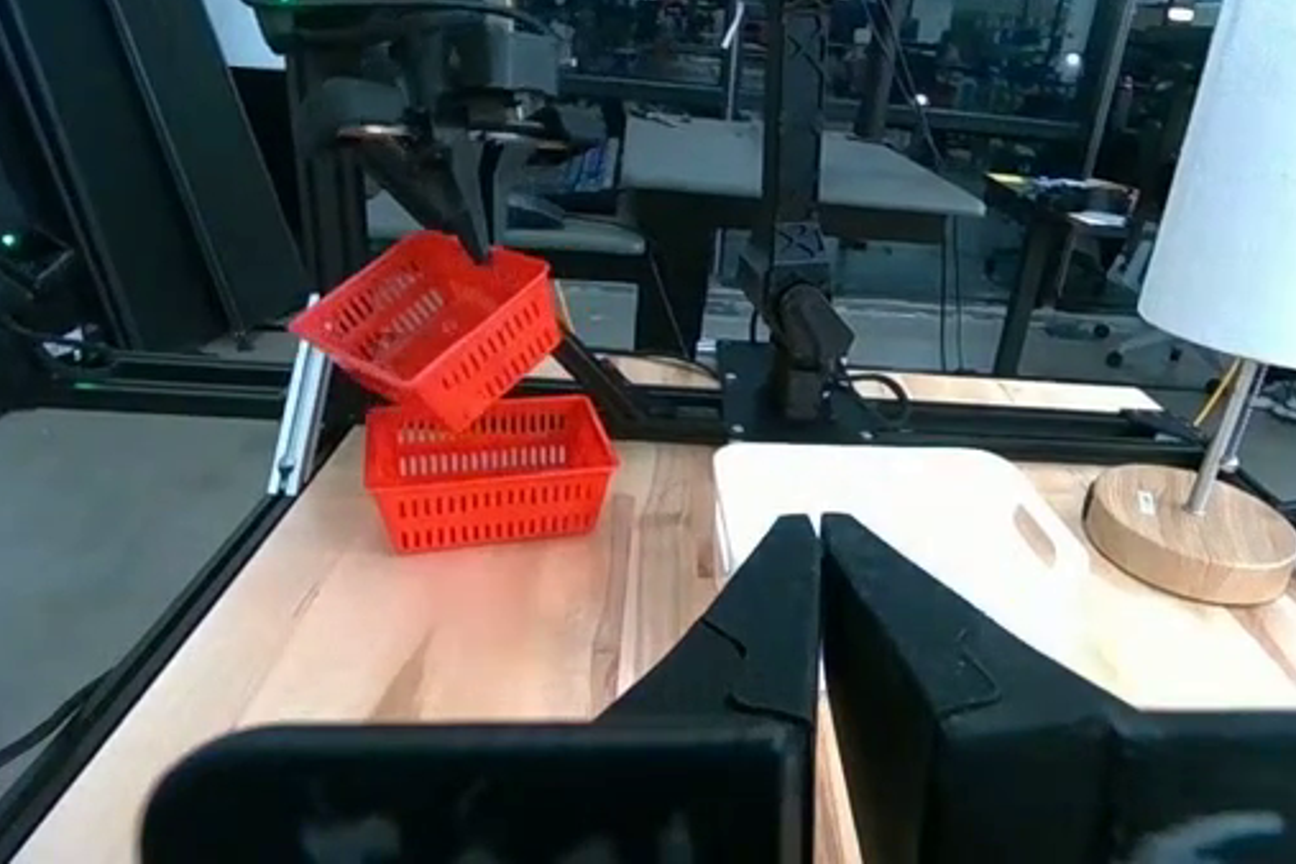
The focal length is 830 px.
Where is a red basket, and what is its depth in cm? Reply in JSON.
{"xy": [504, 481], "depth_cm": 52.1}
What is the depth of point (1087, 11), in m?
3.530
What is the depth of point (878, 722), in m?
0.076
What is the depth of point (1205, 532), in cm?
58.5
